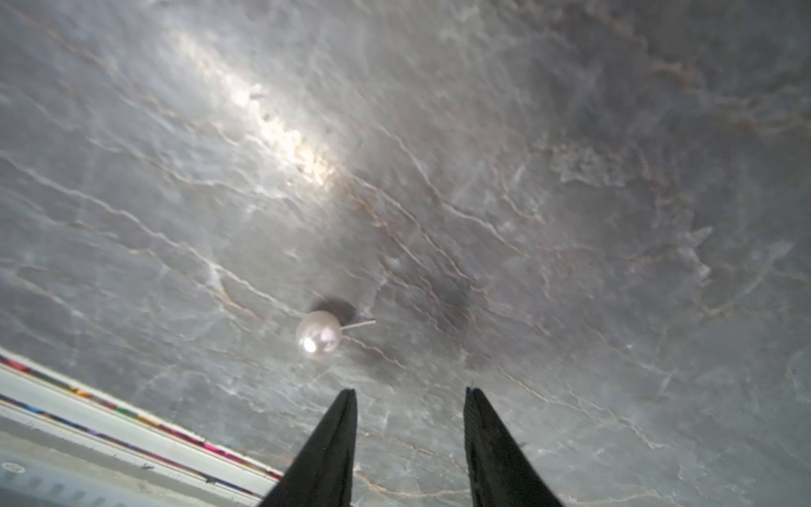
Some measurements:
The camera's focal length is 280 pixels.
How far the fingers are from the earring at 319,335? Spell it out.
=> thirty-eight millimetres
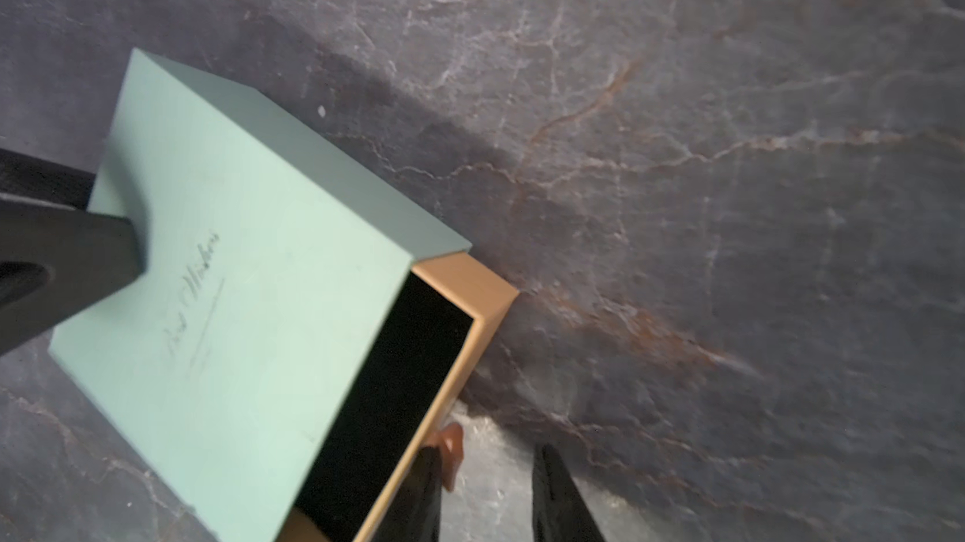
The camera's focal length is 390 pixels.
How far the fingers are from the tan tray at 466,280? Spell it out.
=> forty-five millimetres
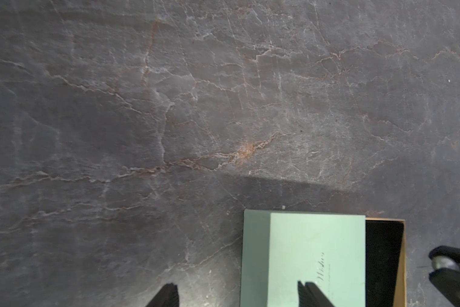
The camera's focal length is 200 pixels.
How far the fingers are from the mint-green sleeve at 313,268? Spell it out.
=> sixty-seven millimetres
